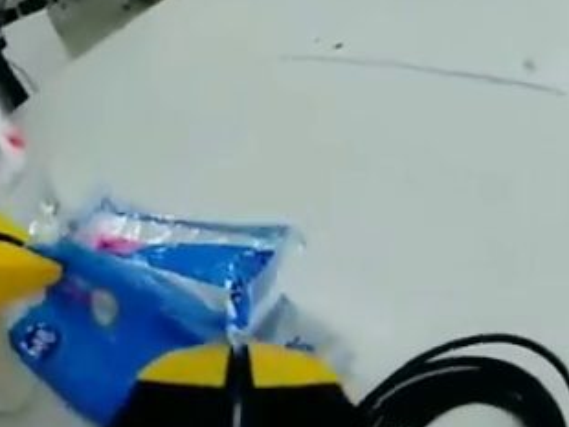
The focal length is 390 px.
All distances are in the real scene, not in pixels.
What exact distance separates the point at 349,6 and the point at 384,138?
0.940 feet

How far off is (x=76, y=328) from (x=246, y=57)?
0.354 m

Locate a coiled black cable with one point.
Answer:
(487, 416)

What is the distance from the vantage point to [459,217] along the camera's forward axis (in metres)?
0.214

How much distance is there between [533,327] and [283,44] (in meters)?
0.382

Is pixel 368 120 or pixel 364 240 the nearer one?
pixel 364 240

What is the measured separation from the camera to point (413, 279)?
0.197 metres

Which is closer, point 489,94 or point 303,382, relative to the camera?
point 303,382

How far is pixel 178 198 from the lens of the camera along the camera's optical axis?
0.280 meters

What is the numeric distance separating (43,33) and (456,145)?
1988 mm

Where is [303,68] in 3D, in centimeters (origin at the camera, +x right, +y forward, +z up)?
(2.2, 36.6, 14.4)

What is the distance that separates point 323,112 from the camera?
310 millimetres

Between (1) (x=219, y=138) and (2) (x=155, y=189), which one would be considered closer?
(2) (x=155, y=189)

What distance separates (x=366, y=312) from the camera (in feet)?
0.627

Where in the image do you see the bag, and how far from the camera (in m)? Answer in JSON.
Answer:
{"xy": [136, 288], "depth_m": 0.148}

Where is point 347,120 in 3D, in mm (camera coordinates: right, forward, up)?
(51, 296, 73)

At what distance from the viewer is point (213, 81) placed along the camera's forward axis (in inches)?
15.48

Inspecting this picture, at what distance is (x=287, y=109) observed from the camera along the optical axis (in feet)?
1.068

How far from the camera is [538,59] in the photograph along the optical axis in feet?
0.964
